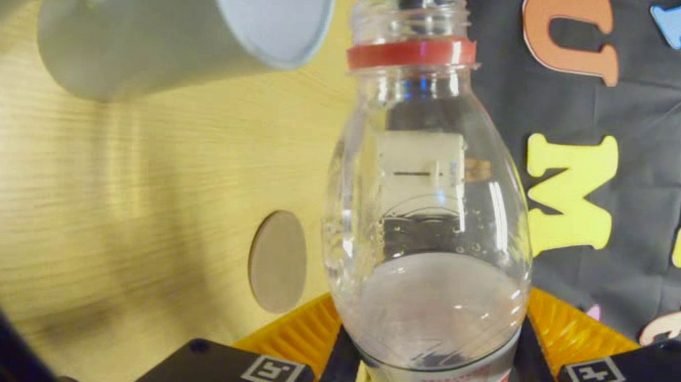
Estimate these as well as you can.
Prompt: Report the depth value at the spot at pixel 461,250.
Response: 0.083 m

Prompt: which is nearer, the spot at pixel 490,1 or the spot at pixel 548,313
Response: the spot at pixel 548,313

Prompt: Quick one: depth of the spot at pixel 259,122?
Response: 0.337 m

Prompt: The spot at pixel 489,227 — depth?
Response: 0.082 m

